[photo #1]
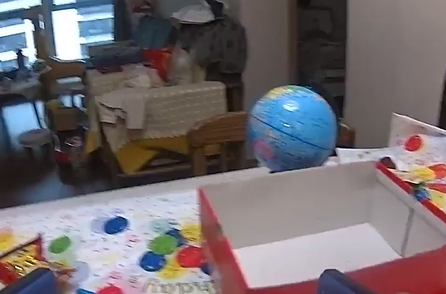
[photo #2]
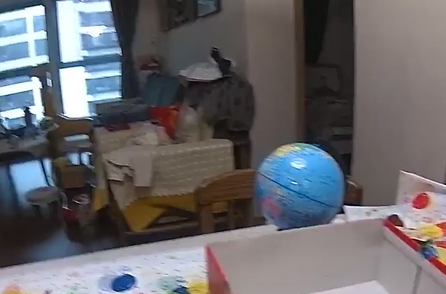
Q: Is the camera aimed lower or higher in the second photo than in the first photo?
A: Higher
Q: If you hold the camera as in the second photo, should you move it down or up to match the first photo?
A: Down
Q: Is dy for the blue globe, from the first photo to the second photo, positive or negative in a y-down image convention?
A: Positive
